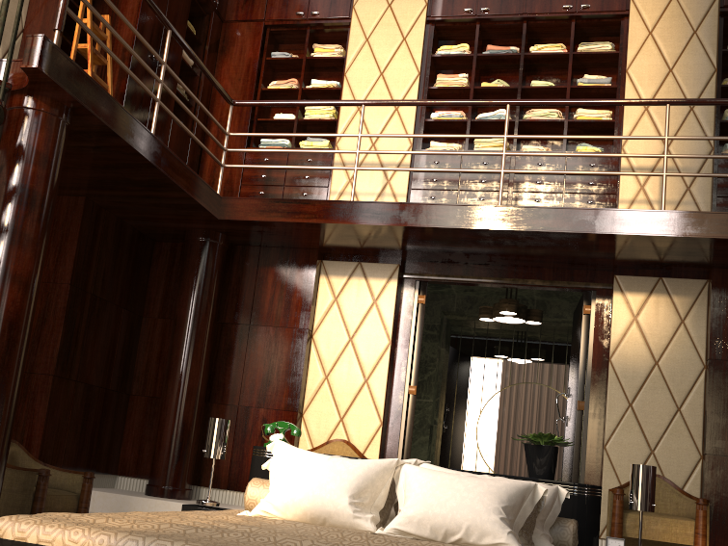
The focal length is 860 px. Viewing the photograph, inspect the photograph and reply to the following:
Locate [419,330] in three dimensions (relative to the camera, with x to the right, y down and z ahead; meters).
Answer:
(0.41, 0.43, 6.33)

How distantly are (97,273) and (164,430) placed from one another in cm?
119

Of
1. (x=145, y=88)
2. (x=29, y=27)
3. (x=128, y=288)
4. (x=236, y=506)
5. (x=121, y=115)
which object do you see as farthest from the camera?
(x=128, y=288)

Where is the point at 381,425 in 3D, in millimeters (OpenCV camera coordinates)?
(122, 1082, 6044)

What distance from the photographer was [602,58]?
6.61 meters

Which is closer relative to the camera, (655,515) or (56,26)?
(56,26)

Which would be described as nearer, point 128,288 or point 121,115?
point 121,115

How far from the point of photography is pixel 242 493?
6.04 meters

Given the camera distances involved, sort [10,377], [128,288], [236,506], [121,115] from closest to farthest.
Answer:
[10,377]
[121,115]
[236,506]
[128,288]

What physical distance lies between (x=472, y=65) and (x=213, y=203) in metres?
2.36

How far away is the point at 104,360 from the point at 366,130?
2626mm

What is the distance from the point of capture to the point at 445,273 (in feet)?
20.8

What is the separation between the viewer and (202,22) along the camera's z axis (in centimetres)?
709

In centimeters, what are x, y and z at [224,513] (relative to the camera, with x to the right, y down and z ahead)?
(-52, 90, 313)

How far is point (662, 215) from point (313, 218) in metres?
2.18

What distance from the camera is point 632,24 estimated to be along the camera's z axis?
21.0 ft

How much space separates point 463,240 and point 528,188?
34.3 inches

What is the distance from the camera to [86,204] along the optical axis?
570 centimetres

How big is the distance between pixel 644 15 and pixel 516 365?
123 inches

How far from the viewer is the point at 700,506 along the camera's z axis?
5013 mm

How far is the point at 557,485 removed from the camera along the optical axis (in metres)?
3.42

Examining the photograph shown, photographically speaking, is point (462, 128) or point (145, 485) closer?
point (145, 485)

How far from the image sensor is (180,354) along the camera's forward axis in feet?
19.6
